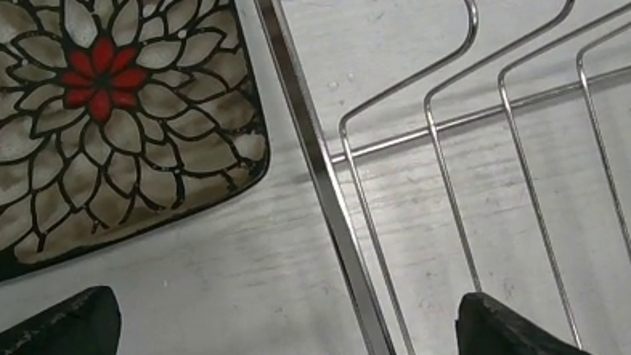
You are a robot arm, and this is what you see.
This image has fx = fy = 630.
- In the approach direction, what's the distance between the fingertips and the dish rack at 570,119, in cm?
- ~11.9 cm.
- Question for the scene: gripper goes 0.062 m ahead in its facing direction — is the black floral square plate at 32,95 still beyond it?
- Yes.
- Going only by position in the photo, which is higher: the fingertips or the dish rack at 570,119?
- The dish rack at 570,119.
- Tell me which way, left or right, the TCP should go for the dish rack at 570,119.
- Right.
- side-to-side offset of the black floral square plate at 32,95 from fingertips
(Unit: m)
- Left by 0.091 m.
